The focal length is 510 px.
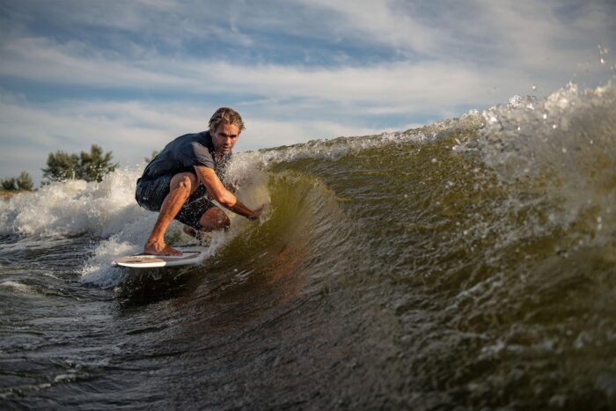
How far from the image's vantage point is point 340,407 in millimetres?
2078

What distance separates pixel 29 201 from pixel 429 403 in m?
13.1

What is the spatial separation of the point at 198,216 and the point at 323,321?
3.55 meters

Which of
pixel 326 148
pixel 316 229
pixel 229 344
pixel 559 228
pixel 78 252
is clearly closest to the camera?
pixel 559 228

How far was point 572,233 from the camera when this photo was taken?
8.42 ft

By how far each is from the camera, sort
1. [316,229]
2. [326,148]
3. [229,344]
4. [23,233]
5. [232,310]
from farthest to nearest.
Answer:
1. [23,233]
2. [326,148]
3. [316,229]
4. [232,310]
5. [229,344]

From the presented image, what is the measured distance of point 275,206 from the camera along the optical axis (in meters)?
6.22

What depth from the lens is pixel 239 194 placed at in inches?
265

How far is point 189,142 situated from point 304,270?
2.18 meters

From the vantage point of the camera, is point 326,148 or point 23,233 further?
point 23,233

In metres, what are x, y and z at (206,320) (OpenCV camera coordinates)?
(-0.76, 0.86, 3.82)

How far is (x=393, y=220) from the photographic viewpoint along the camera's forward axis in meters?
3.78

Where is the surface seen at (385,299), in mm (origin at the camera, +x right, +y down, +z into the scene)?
(428, 524, 2834)

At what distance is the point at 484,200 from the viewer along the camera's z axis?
334 cm

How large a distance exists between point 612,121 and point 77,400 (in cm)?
335

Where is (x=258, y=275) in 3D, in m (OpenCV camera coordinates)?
(-0.47, 0.66, 4.78)

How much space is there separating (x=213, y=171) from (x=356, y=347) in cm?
330

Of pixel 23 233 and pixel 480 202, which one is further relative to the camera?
pixel 23 233

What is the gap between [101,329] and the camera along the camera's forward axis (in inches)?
155

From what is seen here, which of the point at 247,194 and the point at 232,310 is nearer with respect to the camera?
the point at 232,310

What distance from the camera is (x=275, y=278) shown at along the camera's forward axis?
440 cm

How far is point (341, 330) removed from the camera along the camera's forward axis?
9.00 feet

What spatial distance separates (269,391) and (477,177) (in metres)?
2.22
